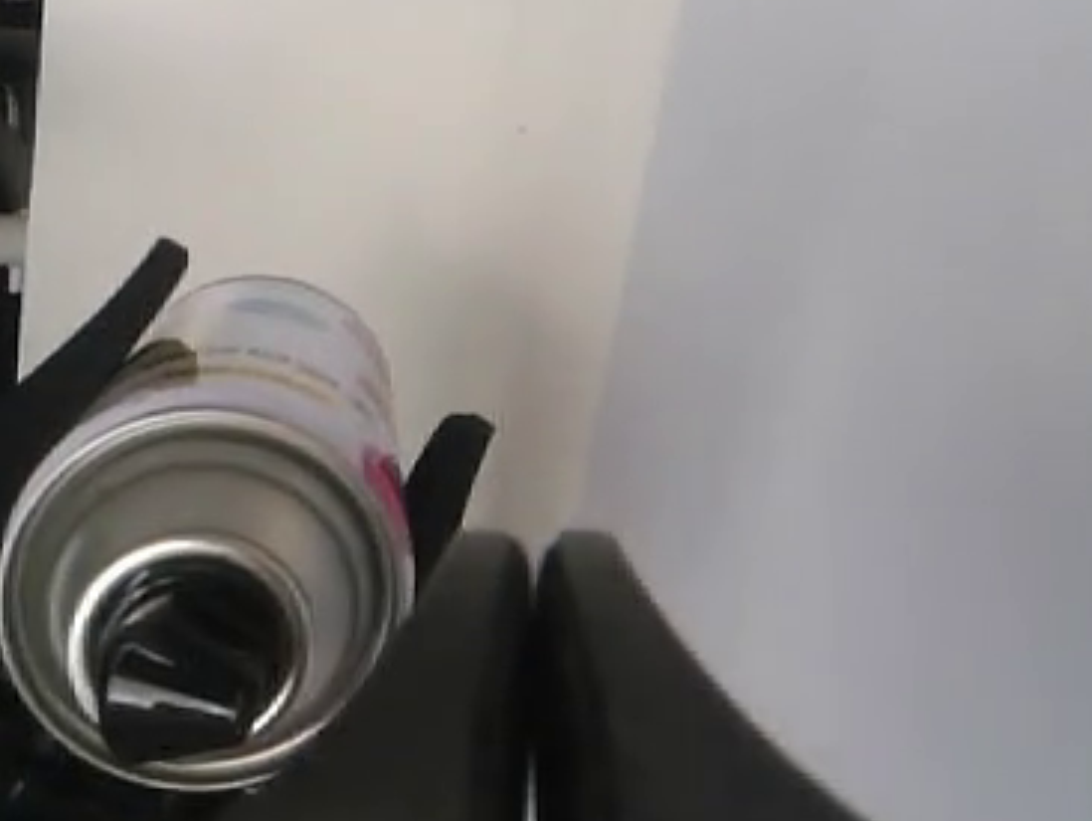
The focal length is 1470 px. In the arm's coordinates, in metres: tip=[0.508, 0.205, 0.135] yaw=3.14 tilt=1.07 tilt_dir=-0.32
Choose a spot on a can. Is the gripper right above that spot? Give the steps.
Can: at (204, 571)
Going straight down, the gripper lands: right of the picture
Gap right in the picture ≈ -0.088 m
Gap up in the picture ≈ -0.008 m
Picture right, in the arm's axes = (cos(yaw), sin(yaw)) = (cos(3.14), sin(3.14)) = (-1.000, 0.002)
Picture up, in the arm's axes = (-sin(yaw), cos(yaw)) = (-0.002, -1.000)
Move = gap right × picture right + gap up × picture up = -0.088 × (-1.000, 0.002) + (-0.008) × (-0.002, -1.000) = (0.088, 0.008) m
Goal = tip + move = (0.508, 0.205) + (0.088, 0.008) = (0.596, 0.213) m
Distance to move = √(0.088² + 0.008²) = 0.088 m
Lined up (within 0.02 m)? 0.088 ≥ 0.02, so no
